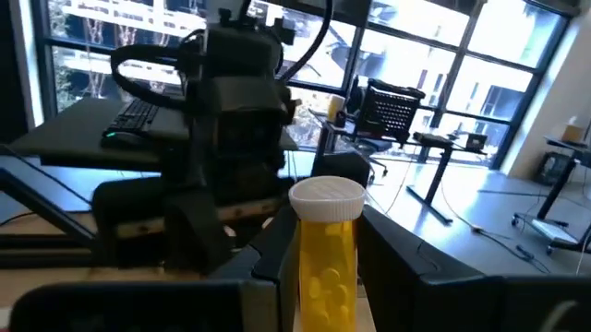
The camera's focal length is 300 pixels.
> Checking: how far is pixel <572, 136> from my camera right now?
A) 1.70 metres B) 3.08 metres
B
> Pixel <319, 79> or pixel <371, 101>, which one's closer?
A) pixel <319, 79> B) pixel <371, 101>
B
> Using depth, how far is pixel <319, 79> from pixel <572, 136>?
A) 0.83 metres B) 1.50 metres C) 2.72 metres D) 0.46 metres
C
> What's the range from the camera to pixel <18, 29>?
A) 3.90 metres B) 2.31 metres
B
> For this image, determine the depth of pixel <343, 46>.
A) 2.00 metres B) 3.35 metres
B
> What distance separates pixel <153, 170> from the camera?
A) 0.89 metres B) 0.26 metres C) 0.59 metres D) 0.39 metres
A
